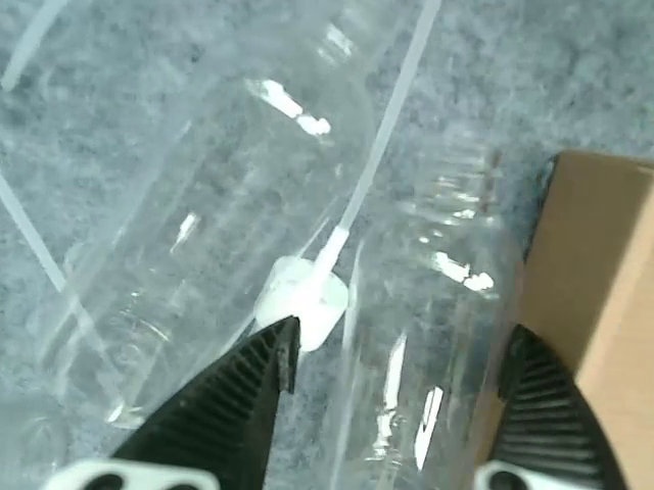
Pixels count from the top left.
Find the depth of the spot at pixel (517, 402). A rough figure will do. It's 0.09 m away.
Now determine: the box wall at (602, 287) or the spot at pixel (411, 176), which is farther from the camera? The spot at pixel (411, 176) is further away.
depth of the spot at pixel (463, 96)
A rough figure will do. It's about 0.12 m away.
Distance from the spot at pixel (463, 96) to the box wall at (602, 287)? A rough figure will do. Just about 0.06 m.
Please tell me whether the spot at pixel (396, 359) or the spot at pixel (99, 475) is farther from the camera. the spot at pixel (396, 359)
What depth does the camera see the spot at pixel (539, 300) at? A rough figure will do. Depth: 0.13 m.
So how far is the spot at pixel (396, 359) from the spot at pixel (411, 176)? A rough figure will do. ~0.06 m
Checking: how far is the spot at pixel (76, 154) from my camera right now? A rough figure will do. It's roughly 0.12 m from the lens.
